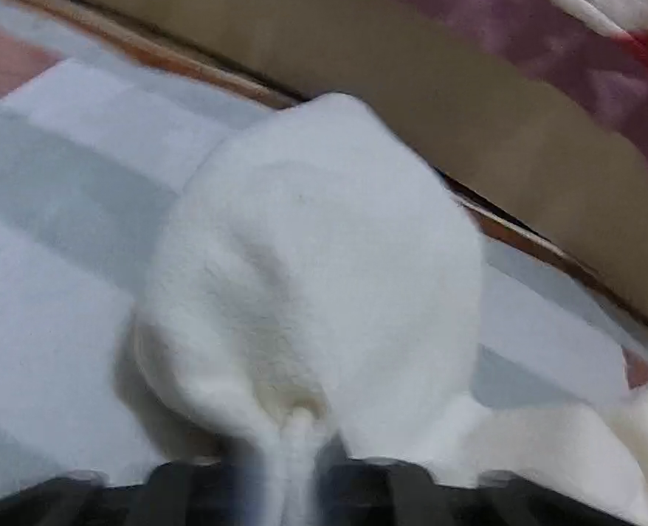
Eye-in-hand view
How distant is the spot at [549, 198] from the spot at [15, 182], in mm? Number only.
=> 312
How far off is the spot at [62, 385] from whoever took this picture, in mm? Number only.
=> 159
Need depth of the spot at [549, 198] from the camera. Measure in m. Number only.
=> 0.344
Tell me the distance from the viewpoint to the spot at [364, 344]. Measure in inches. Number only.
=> 5.6
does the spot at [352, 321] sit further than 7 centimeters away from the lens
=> Yes
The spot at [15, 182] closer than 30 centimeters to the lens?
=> Yes
